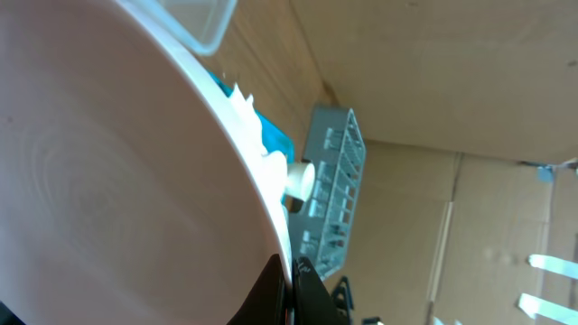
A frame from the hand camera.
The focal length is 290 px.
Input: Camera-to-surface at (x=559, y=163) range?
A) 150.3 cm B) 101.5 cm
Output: B
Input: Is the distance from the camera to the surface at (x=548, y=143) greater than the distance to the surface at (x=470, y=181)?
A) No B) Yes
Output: A
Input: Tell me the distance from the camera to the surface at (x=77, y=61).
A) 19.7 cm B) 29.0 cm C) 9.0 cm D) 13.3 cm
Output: C
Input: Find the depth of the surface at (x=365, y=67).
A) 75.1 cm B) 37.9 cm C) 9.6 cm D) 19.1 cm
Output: A
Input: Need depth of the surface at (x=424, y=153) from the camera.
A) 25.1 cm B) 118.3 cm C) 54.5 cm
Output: B
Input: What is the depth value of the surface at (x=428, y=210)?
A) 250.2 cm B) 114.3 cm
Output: B
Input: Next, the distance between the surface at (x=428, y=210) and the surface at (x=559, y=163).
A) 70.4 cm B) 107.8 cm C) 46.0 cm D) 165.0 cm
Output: C
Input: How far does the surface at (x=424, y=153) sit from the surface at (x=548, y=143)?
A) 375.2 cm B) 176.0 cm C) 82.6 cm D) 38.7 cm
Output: D
